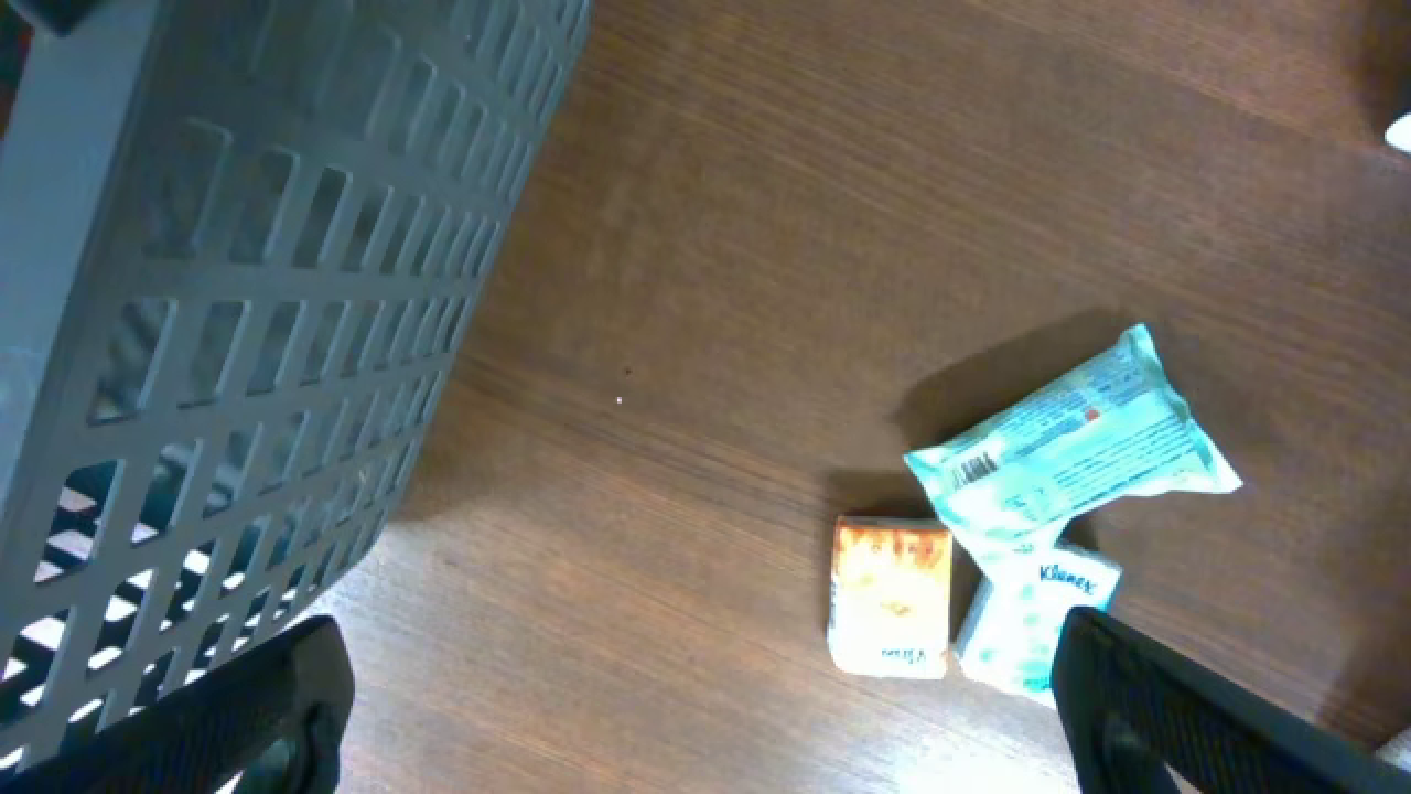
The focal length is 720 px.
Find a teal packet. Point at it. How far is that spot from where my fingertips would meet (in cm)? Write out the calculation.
Where the fingertips would meet: pixel (702, 652), depth ≈ 9.5 cm
Teal packet: pixel (1099, 440), depth ≈ 32.0 cm
Ahead = object depth - fingertip depth = 32.0 - 9.5 = 22.5 cm
Right of the fingertips ≈ 17.6 cm
Down from the fingertips ≈ -1.5 cm
Distance = sqrt(ahead^2 + right^2 + down^2) = sqrt(22.5^2 + 17.6^2 + (-1.5)^2) = 28.6 cm
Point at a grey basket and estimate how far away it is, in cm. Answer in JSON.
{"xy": [267, 155], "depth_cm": 16.3}
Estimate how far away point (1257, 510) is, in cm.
34.9
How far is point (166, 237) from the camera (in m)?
0.14
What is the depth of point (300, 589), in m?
0.30
